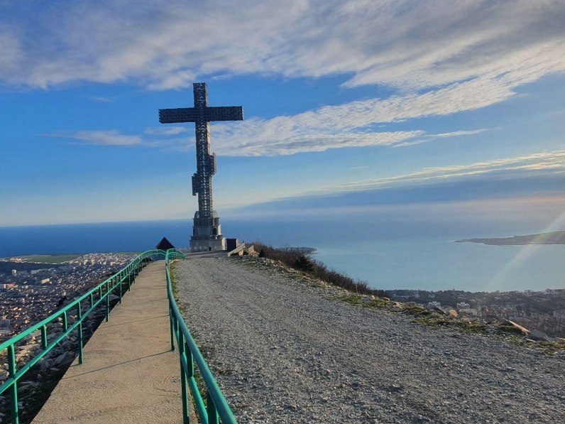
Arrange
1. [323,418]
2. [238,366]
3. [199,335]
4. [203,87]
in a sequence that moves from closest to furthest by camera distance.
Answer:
[323,418] → [238,366] → [199,335] → [203,87]

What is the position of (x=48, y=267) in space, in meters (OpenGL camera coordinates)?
(-28.61, -7.12, -57.46)

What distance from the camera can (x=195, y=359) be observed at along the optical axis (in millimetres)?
3686

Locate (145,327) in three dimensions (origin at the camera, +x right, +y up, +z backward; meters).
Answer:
(-3.02, -2.62, -10.28)

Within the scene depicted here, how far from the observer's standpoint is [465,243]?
67.6m

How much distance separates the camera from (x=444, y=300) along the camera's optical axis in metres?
19.5

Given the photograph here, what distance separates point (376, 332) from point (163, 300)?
704 cm

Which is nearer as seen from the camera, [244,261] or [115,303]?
[115,303]

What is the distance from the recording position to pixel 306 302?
13.7m

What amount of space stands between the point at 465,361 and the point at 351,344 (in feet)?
7.18

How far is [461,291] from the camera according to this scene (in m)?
24.2

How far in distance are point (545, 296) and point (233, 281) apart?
578 inches

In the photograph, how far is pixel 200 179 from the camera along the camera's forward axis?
4108 centimetres

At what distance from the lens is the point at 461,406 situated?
5.47m

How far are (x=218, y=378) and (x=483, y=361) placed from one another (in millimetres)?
4332

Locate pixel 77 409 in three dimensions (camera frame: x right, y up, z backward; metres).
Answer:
(-2.42, -2.37, -5.47)

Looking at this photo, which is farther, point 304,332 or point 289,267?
point 289,267

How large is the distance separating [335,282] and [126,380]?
1593cm

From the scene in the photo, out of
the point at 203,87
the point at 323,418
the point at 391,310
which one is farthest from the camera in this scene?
the point at 203,87

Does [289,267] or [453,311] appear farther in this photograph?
[289,267]

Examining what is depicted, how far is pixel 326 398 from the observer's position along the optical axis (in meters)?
6.02

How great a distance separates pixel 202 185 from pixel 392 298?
25799 mm

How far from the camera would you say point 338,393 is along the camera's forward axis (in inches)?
244
